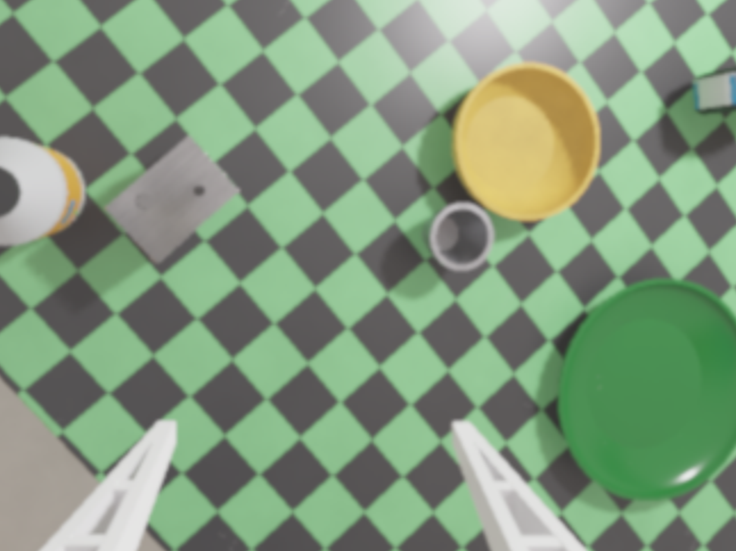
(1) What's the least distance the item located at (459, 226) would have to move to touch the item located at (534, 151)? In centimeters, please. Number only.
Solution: 1
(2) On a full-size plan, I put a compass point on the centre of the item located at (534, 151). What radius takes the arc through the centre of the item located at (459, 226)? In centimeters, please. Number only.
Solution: 10
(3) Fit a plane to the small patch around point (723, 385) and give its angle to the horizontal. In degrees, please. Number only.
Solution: 23
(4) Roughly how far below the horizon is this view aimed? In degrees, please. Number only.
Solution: 72
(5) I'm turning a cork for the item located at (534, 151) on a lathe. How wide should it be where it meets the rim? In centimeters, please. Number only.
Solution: 12
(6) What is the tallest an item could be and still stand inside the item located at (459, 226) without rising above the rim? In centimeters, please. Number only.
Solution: 4
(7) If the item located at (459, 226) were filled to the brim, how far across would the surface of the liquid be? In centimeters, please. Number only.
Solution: 5
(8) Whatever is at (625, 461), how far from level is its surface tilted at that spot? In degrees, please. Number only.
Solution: 20
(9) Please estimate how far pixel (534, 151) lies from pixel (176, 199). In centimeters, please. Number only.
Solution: 32
